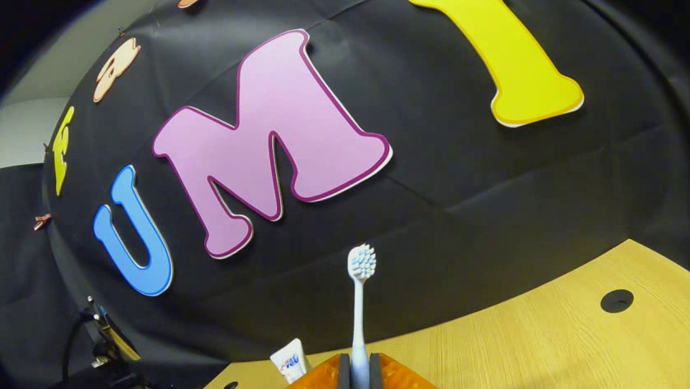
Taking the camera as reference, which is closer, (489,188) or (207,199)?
(489,188)

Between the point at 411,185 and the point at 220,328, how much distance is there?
1.870ft

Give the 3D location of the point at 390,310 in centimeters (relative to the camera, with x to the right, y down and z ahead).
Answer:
(7.7, 22.0, 40.3)

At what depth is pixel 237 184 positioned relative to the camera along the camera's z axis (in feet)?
1.28

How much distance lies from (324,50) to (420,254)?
1.190 ft

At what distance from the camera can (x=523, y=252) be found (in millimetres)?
323

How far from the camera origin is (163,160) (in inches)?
16.51

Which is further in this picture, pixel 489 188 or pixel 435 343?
pixel 435 343

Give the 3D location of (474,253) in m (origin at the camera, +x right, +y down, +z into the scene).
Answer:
(0.187, 0.091, 0.341)

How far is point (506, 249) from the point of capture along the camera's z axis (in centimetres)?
32.8

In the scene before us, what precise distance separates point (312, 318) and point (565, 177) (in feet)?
1.67

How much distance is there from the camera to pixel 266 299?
44.9 centimetres

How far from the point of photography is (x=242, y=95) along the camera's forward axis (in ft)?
1.21

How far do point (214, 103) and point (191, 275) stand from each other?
38.6 centimetres

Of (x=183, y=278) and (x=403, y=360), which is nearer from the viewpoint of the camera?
(x=403, y=360)

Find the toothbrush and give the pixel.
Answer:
(359, 314)

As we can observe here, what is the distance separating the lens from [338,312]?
0.43 m

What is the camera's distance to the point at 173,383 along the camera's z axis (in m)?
0.56
